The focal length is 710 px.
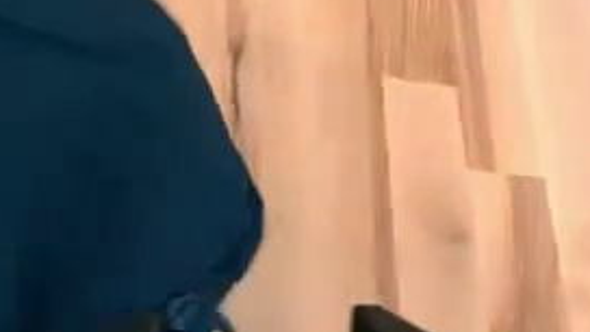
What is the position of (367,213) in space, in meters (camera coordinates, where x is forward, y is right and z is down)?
(0.357, 0.035, 0.024)

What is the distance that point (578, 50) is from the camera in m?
0.46

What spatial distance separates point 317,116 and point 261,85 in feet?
0.11

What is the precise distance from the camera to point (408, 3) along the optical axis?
43.5 centimetres

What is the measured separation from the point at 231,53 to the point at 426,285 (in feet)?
0.51

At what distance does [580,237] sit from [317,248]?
145mm

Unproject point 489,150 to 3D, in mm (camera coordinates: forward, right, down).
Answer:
(398, 103, -7)

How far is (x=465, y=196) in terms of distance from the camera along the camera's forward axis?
14.93 inches

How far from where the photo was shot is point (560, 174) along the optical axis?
40.4 cm

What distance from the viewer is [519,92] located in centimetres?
42.6

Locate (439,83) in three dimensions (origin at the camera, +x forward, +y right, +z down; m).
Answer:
(0.412, 0.078, -0.045)

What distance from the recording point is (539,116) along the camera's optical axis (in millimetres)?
421

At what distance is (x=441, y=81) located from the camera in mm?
413

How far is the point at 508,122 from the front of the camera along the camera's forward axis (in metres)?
0.41

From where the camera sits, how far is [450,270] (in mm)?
355
